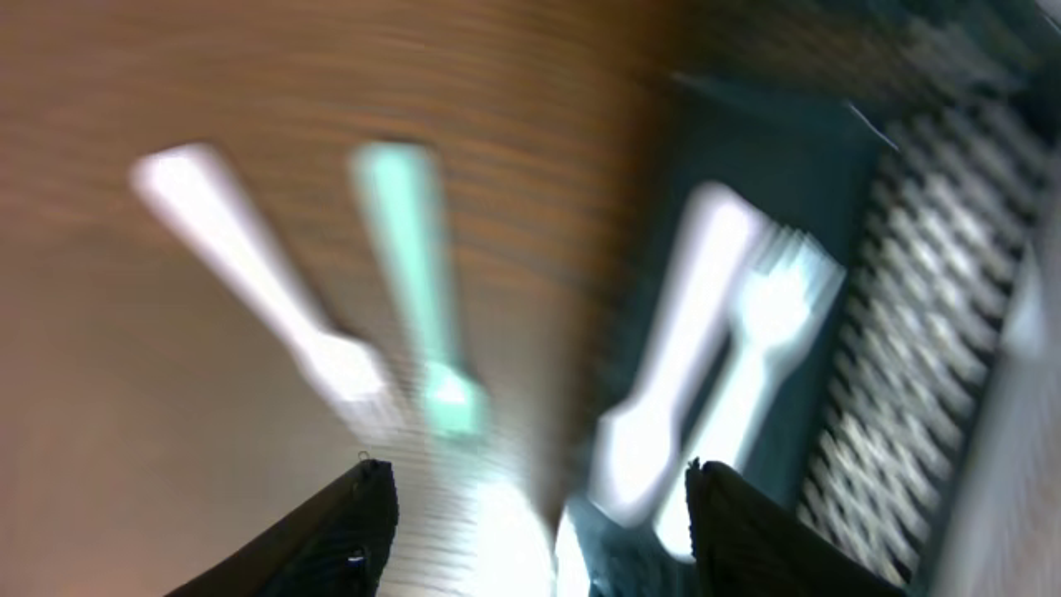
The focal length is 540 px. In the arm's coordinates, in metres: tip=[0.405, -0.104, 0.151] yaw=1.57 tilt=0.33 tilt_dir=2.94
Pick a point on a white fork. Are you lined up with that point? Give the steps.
White fork: pixel (789, 287)
Going straight down, the gripper lands at: (508, 324)
Error right in the picture ≈ 0.134 m
Error up in the picture ≈ 0.018 m
Picture right, in the arm's axes = (cos(yaw), sin(yaw)) = (cos(1.57), sin(1.57)) = (0.001, 1.000)
Picture up, in the arm's axes = (-sin(yaw), cos(yaw)) = (-1.000, 0.001)
Move = error right × picture right + error up × picture up = 0.134 × (0.001, 1.000) + 0.018 × (-1.000, 0.001) = (-0.018, 0.134) m
New position = tip + move = (0.405, -0.104) + (-0.018, 0.134) = (0.387, 0.030) m
Length of the move = √((-0.018)² + 0.134²) = 0.135 m
Lined up (within 0.02 m)? 0.135 ≥ 0.02, so no
